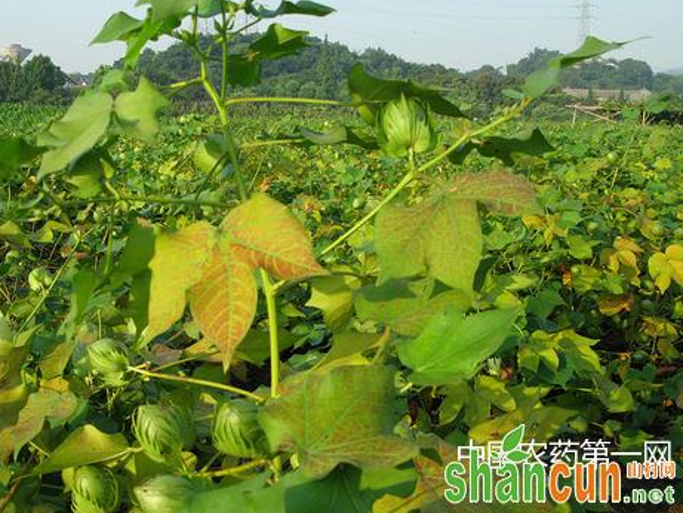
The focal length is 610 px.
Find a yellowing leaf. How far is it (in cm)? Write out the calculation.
Pixel: (227, 269)
Endpoints: (148, 325), (298, 223)
Apparent size = √((298 − 148)² + (325 − 223)²) = 181 px
Actual size ≈ 12.3 cm
Distance from the camera = focal length × actual size ÷ apparent size = 610 × 12.3 ÷ 181 = 41.5 cm
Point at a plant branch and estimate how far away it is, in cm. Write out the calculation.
Pixel: (148, 200)
Endpoints: (61, 202), (234, 205)
Apparent size = √((234 − 61)² + (205 − 202)²) = 173 px
Actual size ≈ 12.3 cm
Distance from the camera = focal length × actual size ÷ apparent size = 610 × 12.3 ÷ 173 = 43.4 cm
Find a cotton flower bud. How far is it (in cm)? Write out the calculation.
Pixel: (406, 128)
Endpoints: (393, 101), (417, 153)
Apparent size = √((417 − 393)² + (153 − 101)²) = 57 px
Actual size ≈ 4.5 cm
Distance from the camera = focal length × actual size ÷ apparent size = 610 × 4.5 ÷ 57 = 48.2 cm
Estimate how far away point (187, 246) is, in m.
0.421
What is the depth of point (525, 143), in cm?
49.3
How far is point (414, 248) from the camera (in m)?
0.424
